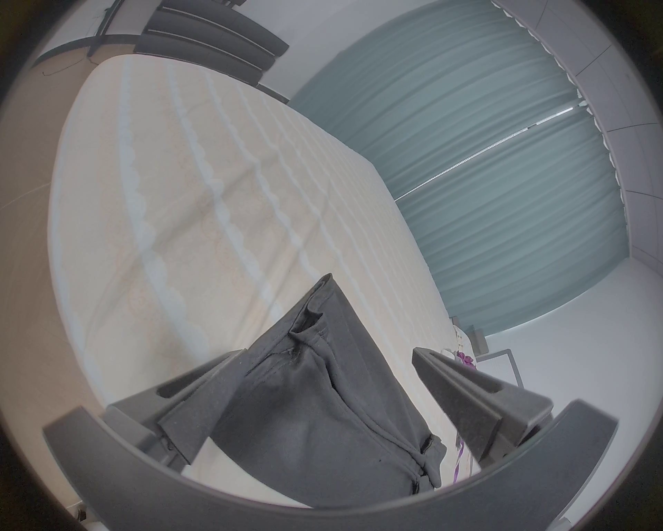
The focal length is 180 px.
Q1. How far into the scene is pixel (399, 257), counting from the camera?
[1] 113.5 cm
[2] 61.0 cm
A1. [2] 61.0 cm

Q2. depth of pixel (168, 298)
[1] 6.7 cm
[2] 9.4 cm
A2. [2] 9.4 cm

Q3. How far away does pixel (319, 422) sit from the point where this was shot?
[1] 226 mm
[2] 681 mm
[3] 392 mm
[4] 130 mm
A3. [4] 130 mm

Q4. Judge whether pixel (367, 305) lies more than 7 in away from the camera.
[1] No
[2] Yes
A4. [2] Yes

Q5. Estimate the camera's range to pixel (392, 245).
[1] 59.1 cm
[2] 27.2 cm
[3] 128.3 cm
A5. [1] 59.1 cm

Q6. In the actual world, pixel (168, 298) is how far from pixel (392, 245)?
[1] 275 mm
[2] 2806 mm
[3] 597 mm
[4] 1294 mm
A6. [3] 597 mm

